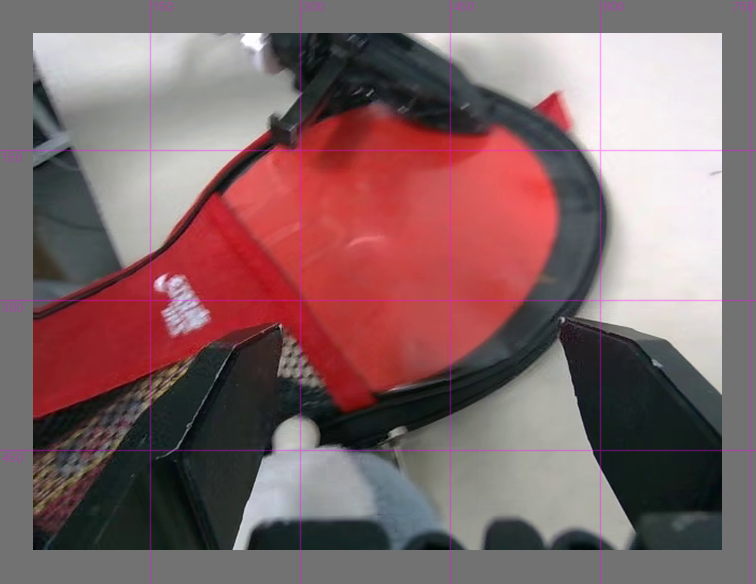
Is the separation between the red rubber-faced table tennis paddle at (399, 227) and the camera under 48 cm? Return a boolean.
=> true
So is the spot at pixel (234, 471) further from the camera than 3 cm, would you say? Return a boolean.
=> true
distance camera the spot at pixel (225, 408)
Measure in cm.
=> 7.0 cm
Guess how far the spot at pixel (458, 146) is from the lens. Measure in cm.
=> 21.1 cm
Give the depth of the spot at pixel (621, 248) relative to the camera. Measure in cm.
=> 19.0 cm
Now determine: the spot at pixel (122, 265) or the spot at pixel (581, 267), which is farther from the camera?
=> the spot at pixel (122, 265)
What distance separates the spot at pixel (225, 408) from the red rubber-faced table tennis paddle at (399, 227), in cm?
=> 13.6 cm
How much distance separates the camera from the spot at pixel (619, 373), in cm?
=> 7.9 cm
